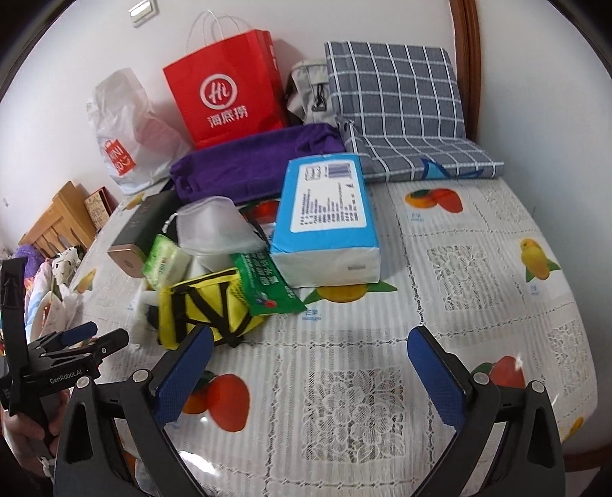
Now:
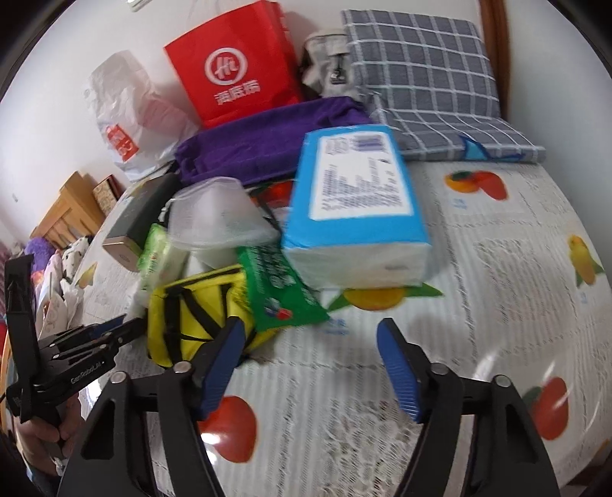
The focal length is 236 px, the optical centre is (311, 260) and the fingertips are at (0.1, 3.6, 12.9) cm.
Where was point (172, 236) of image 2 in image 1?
[180, 243]
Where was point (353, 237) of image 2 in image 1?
[323, 245]
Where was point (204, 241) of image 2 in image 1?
[206, 248]
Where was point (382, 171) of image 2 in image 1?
[347, 193]
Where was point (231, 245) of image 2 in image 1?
[228, 252]
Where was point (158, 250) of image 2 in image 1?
[166, 255]
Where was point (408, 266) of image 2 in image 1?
[366, 266]
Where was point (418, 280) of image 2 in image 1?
[376, 278]
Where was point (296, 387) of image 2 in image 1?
[281, 363]
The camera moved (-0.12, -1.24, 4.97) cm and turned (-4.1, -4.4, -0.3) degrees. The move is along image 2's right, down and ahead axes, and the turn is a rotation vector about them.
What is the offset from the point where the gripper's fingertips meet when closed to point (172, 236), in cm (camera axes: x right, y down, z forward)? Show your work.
Match in image 1: (180, 243)
Lens distortion: significant, but it mostly cancels in the depth
With the camera's turn undone = (180, 243) rotated by (4.1, 4.4, 0.3) degrees = (202, 226)
Disparity in x = 202 - 172 = 30 px
Pixels from centre = 202 - 311 = -109 px
Depth = (focal length · move right - pixels from centre · move ahead) / disparity = (236 · (-0.12) - (-109) · 4.97) / 30 = (-28.32 - (-541.73)) / 30 = 513.41 / 30 = 17.1 cm
Right of the camera ≈ -11.5 cm
Down from the camera ≈ -2.0 cm
From the fingertips = (right, down, depth) - fingertips = (-11.5, -2.0, 17.1) - (0.1, 3.6, 12.9) = (-11.6, -5.6, 4.2) cm
Between the fingers? no
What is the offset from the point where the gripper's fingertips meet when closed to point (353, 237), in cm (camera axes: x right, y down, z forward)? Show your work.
Match in image 1: (323, 245)
Lens distortion: too large to triangulate
Estimated depth ≈ 13.3 cm
Right of the camera = (x - centre x) · depth / focal length = (353 - 311) · 13.3 / 236 = 2.4 cm
Down from the camera = (y - centre y) · depth / focal length = (237 - 260) · 13.3 / 236 = -1.3 cm
From the fingertips = (right, down, depth) - fingertips = (2.4, -1.3, 13.3) - (0.1, 3.6, 12.9) = (2.3, -4.9, 0.4) cm
Between the fingers? no
